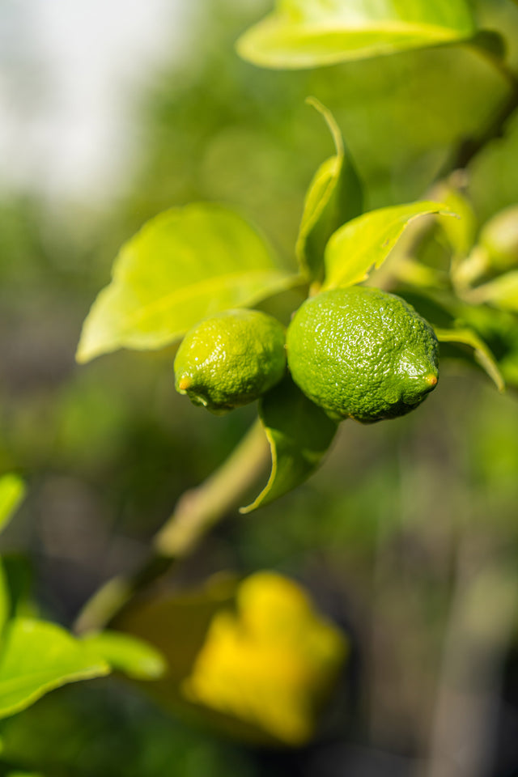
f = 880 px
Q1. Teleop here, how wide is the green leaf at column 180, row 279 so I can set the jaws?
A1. Approx. 0.033m

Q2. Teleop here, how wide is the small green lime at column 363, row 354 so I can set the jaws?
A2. Approx. 0.037m

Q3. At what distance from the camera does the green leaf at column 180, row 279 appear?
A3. Approx. 0.263m

